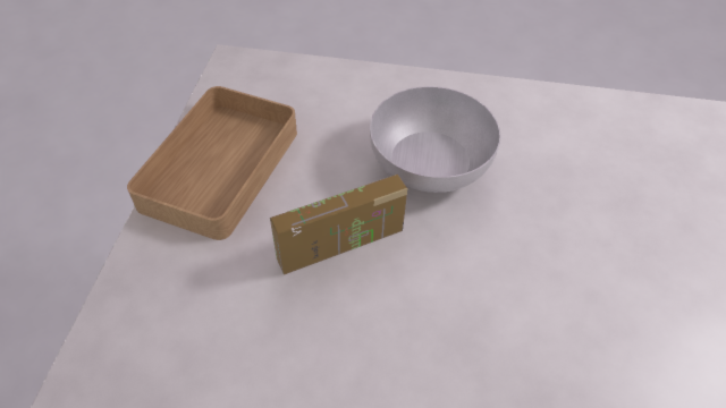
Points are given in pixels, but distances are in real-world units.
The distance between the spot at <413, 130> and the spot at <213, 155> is 0.21 meters.
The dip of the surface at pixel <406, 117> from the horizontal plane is 52°.
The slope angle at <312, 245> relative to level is 90°.
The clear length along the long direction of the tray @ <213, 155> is 0.16 meters.
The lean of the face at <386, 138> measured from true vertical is 45°.
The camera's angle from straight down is 39°.
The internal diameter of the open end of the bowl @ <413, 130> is 0.12 meters.
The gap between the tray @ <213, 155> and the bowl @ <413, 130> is 0.08 meters.
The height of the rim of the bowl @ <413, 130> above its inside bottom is 0.04 meters.
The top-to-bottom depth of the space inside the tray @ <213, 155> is 0.03 meters.
